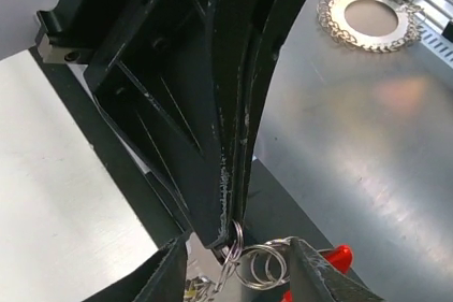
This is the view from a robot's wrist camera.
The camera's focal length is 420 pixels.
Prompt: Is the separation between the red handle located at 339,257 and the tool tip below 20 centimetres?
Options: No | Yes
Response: Yes

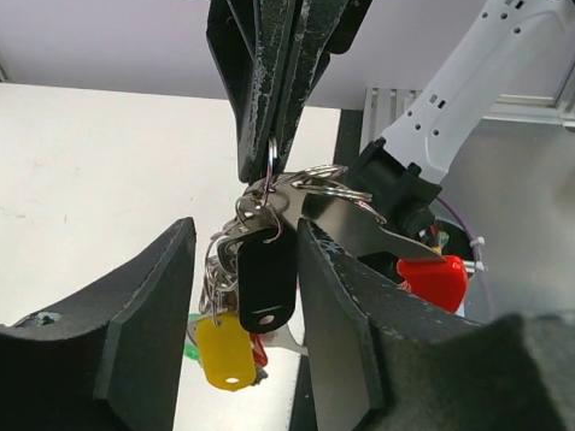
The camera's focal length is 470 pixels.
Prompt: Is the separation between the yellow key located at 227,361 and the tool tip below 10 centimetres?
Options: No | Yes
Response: Yes

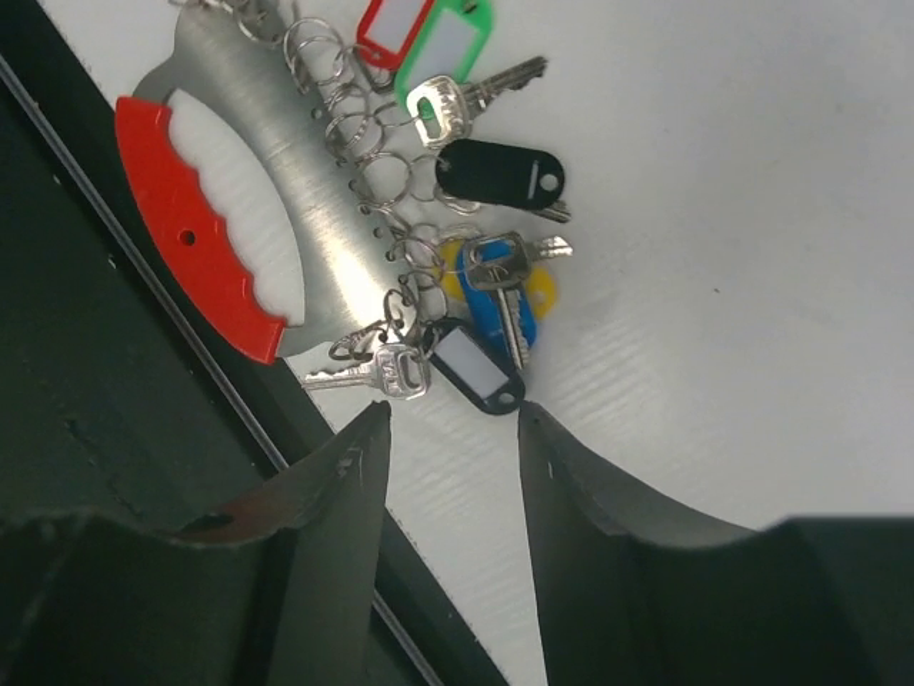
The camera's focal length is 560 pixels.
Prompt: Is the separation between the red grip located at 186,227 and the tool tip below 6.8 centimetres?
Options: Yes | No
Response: No

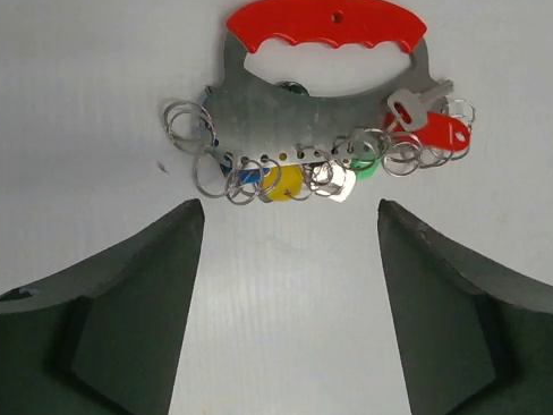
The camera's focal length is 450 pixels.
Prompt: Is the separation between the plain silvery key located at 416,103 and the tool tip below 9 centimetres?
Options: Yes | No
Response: No

